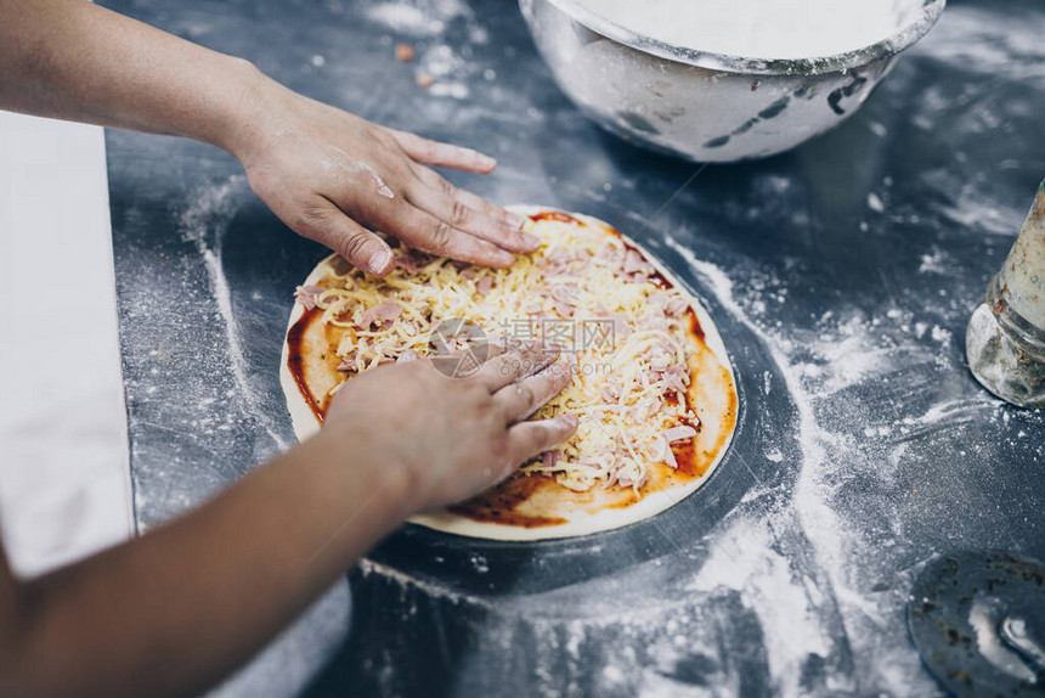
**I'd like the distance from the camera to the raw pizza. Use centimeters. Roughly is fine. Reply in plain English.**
58 centimetres, roughly.

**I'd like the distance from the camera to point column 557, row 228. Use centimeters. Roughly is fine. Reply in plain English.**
63 centimetres, roughly.

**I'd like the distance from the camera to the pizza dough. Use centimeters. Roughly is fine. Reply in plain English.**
51 centimetres, roughly.

